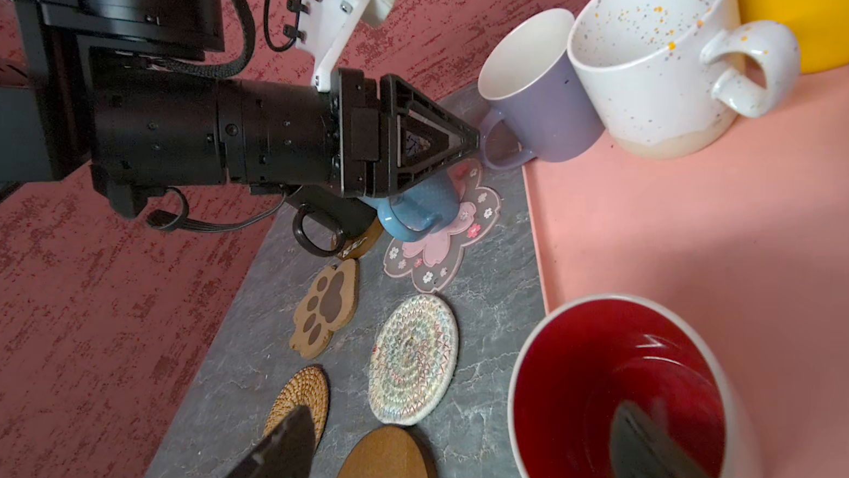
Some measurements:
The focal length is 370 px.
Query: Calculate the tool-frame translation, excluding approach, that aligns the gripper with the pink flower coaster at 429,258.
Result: In the gripper's frame, pointing the fingers straight at the pink flower coaster at 429,258 calls for a shift of 2.5 cm left and 11.8 cm down.
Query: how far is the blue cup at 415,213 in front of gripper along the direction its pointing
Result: The fingertips would come level with the blue cup at 415,213 after a forward move of 25.4 cm.
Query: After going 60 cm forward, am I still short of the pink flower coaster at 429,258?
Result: nope
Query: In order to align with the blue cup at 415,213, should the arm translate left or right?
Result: The blue cup at 415,213 is positioned to the gripper's left.
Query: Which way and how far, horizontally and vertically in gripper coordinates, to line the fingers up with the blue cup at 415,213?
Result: Aligning the claw with the blue cup at 415,213 in the gripper frame takes 3.7 cm left and 6.6 cm down.
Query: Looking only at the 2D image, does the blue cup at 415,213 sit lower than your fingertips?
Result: Nope.
